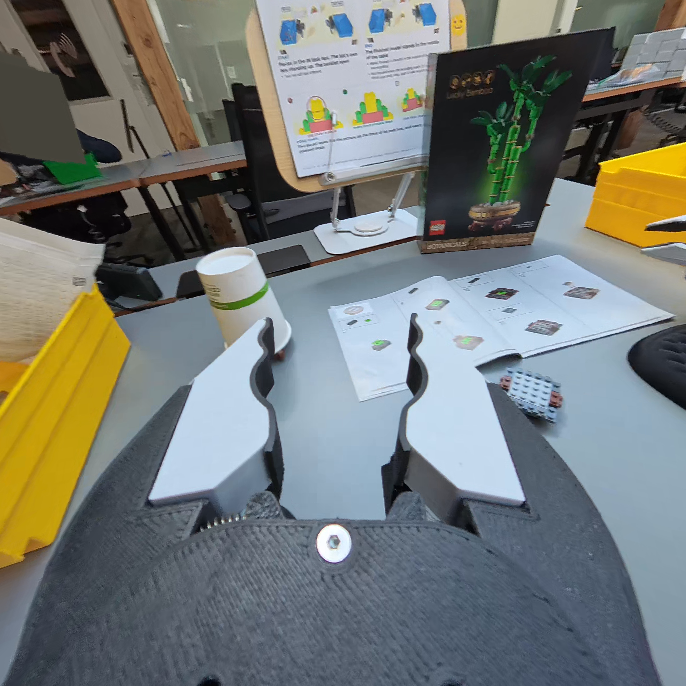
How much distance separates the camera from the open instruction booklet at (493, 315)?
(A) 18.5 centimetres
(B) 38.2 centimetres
(B) 38.2 centimetres
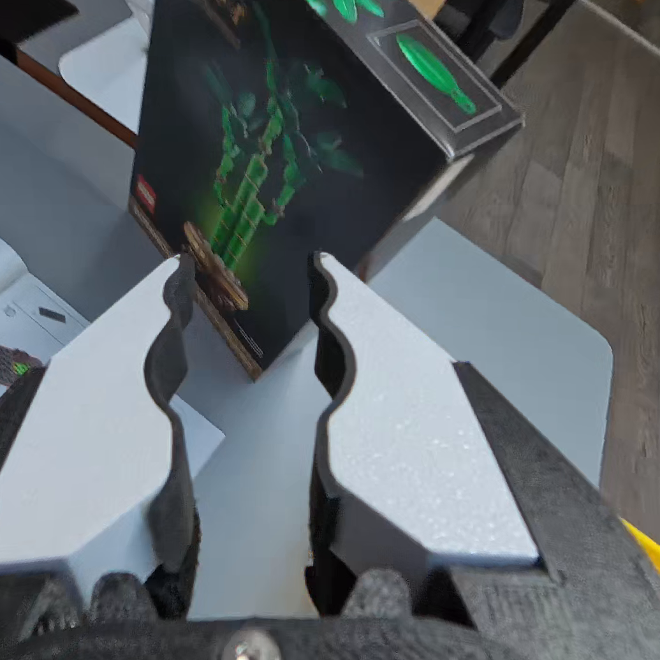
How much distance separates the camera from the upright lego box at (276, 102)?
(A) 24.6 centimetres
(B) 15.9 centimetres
(A) 24.6 centimetres
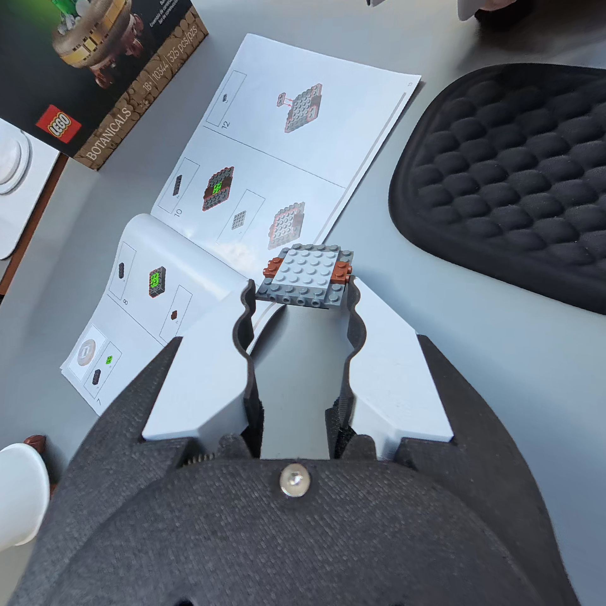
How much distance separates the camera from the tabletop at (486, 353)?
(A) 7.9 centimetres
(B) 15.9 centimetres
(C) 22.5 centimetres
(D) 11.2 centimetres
(B) 15.9 centimetres
